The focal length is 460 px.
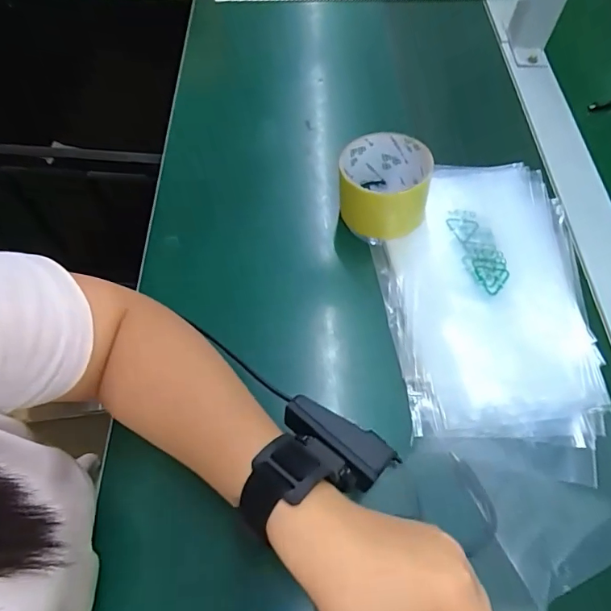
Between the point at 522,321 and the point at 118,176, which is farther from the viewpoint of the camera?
the point at 118,176

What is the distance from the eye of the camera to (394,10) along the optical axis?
0.648 m

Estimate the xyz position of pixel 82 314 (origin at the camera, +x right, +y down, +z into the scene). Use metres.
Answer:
(-0.127, 0.005, 0.263)

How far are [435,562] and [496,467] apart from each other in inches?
5.71

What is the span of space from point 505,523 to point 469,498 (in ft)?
0.088

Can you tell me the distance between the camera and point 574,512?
32.0cm

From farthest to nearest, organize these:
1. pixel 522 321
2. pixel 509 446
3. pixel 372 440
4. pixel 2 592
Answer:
pixel 522 321 > pixel 509 446 > pixel 372 440 > pixel 2 592

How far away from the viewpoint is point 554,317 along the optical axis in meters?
0.383

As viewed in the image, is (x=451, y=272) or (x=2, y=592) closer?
(x=2, y=592)

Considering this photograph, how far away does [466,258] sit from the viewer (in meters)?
0.414

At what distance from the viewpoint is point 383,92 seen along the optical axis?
778mm

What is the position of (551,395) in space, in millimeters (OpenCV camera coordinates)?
(189, 69, 355)

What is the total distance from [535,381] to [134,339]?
30.0 centimetres

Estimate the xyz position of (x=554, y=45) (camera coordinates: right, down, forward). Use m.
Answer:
(0.316, -0.329, 0.585)

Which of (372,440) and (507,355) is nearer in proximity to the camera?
(372,440)

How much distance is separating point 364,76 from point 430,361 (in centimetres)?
55.9

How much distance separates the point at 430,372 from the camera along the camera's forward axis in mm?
367

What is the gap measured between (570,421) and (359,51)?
1.991 feet

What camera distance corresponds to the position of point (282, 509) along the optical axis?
236 millimetres

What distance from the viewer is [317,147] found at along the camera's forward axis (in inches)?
19.74

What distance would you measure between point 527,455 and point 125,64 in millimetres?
1060

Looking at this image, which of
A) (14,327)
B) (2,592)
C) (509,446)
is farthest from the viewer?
(509,446)

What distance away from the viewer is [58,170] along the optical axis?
65.6 centimetres
